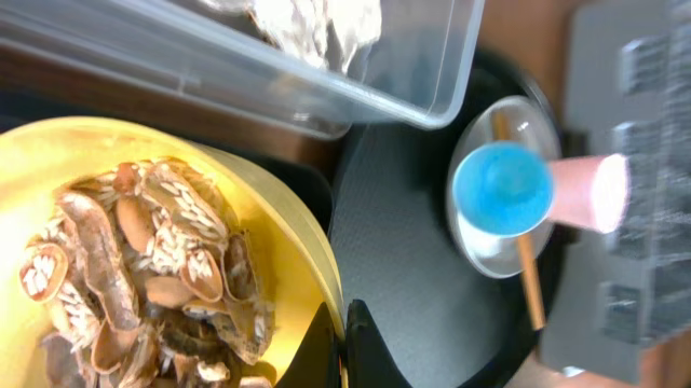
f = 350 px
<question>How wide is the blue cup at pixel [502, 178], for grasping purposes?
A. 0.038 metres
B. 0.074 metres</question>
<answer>B</answer>
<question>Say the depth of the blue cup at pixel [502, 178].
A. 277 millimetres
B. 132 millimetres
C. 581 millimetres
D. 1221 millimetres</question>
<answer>A</answer>
